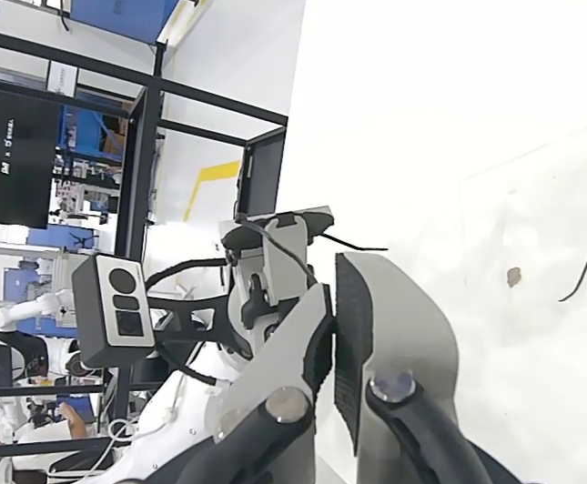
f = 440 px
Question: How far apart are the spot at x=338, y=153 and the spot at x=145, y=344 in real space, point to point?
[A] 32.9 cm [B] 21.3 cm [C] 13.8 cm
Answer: [A] 32.9 cm

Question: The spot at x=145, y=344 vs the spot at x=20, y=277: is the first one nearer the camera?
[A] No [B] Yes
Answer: [B] Yes

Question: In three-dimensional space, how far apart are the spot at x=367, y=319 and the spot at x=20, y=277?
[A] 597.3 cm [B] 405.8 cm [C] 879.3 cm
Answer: [B] 405.8 cm

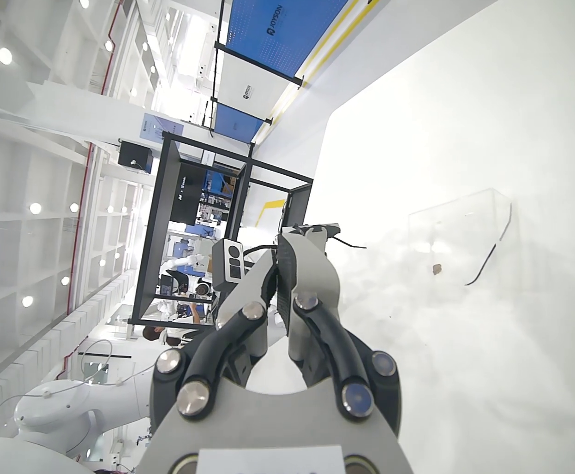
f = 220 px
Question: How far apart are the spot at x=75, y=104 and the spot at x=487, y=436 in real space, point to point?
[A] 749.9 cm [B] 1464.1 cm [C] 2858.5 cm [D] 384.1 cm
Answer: [D] 384.1 cm

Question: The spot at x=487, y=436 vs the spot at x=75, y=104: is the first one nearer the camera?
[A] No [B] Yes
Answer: [B] Yes

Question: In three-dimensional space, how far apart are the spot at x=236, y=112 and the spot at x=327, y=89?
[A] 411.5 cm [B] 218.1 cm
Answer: [B] 218.1 cm

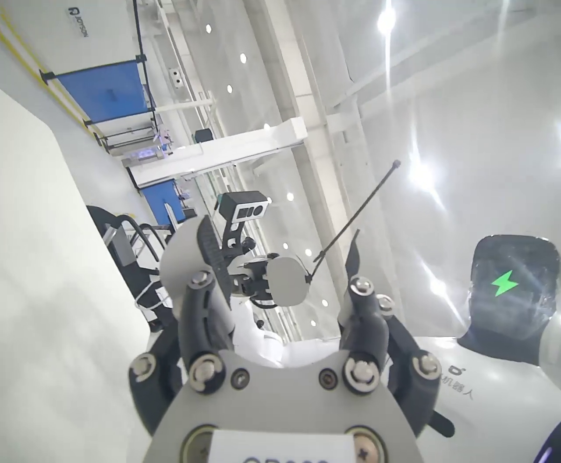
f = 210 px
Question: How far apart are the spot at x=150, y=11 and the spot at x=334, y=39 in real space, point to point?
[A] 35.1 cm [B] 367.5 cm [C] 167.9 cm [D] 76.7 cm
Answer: [B] 367.5 cm

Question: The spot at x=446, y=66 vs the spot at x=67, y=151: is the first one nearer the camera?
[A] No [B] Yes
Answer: [A] No

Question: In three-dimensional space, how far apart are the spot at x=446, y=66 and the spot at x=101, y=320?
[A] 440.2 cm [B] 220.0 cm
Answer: [A] 440.2 cm

